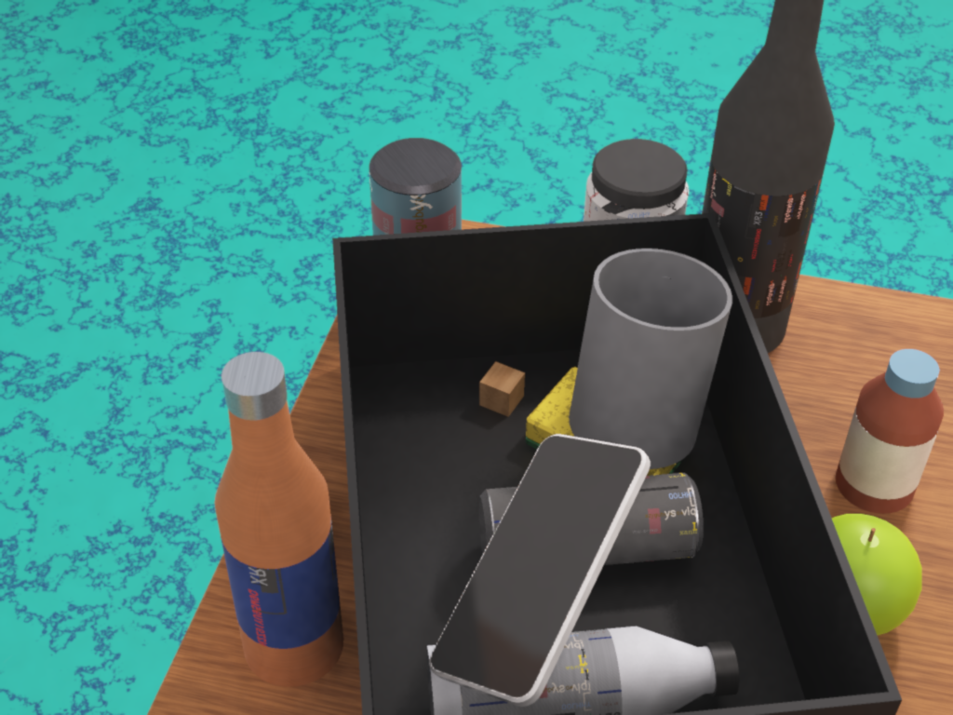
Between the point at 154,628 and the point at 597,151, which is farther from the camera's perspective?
the point at 597,151

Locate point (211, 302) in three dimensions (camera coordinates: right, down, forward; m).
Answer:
(-0.454, -0.095, 2.295)

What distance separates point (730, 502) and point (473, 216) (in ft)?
5.357

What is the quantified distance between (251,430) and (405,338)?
12.42 inches

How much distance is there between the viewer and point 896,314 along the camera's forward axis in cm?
102.3

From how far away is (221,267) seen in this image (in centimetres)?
236.0

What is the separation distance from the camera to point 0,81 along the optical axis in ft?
9.098

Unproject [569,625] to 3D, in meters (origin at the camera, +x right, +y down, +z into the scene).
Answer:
(0.048, 0.139, 0.693)

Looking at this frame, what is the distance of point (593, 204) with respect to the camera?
953 mm

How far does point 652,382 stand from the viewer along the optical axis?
32.10 inches

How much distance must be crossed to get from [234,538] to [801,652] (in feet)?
1.100

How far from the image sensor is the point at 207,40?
2.894 m

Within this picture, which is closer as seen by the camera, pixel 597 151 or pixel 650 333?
pixel 650 333

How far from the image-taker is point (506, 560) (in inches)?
29.05

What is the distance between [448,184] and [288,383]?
4.142 ft

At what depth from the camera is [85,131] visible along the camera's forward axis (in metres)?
2.649

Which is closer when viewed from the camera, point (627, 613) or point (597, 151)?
point (627, 613)
